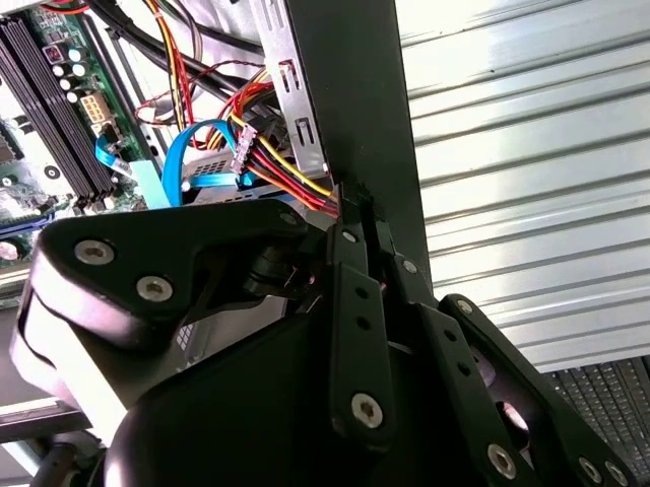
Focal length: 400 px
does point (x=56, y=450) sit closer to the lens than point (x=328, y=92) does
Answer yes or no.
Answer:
No
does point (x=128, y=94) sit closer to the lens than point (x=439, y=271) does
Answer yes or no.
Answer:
Yes
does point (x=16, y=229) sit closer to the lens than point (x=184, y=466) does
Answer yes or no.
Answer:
No
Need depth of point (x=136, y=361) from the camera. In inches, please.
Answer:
2.8 inches
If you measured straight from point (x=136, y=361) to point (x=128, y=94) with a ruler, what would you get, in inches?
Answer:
11.5 inches
